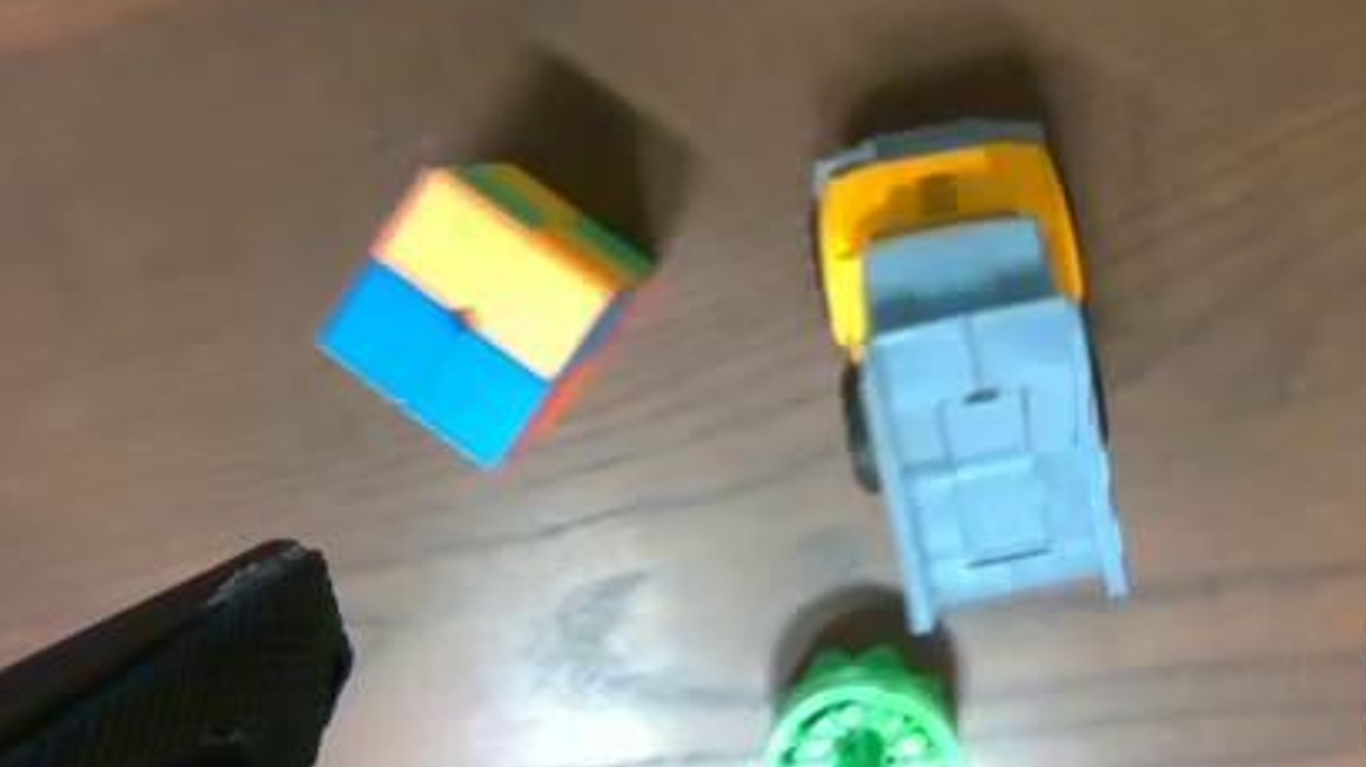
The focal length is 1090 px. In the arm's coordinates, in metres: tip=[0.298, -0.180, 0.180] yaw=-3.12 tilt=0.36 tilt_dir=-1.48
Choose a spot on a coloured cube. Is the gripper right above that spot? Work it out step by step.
Coloured cube: at (480, 306)
Spot straight below the gripper: (858, 385)
Gap right in the image ≈ -0.084 m
Gap up in the image ≈ 0.011 m
Image right, in the arm's axes = (cos(yaw), sin(yaw)) = (cos(-3.12), sin(-3.12)) = (-1.000, -0.022)
Image up, in the arm's axes = (-sin(yaw), cos(yaw)) = (0.022, -1.000)
Move = gap right * image right + gap up * image up = -0.084 * (-1.000, -0.022) + 0.011 * (0.022, -1.000) = (0.084, -0.009) m
New position = tip + move = (0.298, -0.180) + (0.084, -0.009) = (0.382, -0.189) m
Length of the move = sqrt(0.084^2 + (-0.009)^2) = 0.084 m
Lined up (within 0.02 m)? 0.084 >= 0.02, so no
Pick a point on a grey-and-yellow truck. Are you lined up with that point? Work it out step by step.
Grey-and-yellow truck: at (972, 373)
Spot straight below the gripper: (858, 385)
Gap right in the image ≈ 0.022 m
Gap up in the image ≈ 0.003 m
Image right, in the arm's axes = (cos(yaw), sin(yaw)) = (cos(-3.12), sin(-3.12)) = (-1.000, -0.022)
Image up, in the arm's axes = (-sin(yaw), cos(yaw)) = (0.022, -1.000)
Move = gap right * image right + gap up * image up = 0.022 * (-1.000, -0.022) + 0.003 * (0.022, -1.000) = (-0.022, -0.003) m
New position = tip + move = (0.298, -0.180) + (-0.022, -0.003) = (0.276, -0.183) m
Length of the move = sqrt((-0.022)^2 + (-0.003)^2) = 0.022 m
Lined up (within 0.02 m)? 0.022 >= 0.02, so no
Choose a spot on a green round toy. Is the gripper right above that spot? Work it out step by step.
Green round toy: at (865, 758)
Spot straight below the gripper: (858, 385)
Gap right in the image ≈ 0.003 m
Gap up in the image ≈ -0.105 m
Image right, in the arm's axes = (cos(yaw), sin(yaw)) = (cos(-3.12), sin(-3.12)) = (-1.000, -0.022)
Image up, in the arm's axes = (-sin(yaw), cos(yaw)) = (0.022, -1.000)
Move = gap right * image right + gap up * image up = 0.003 * (-1.000, -0.022) + (-0.105) * (0.022, -1.000) = (-0.005, 0.105) m
New position = tip + move = (0.298, -0.180) + (-0.005, 0.105) = (0.293, -0.075) m
Length of the move = sqrt((-0.005)^2 + 0.105^2) = 0.105 m
Lined up (within 0.02 m)? 0.105 >= 0.02, so no
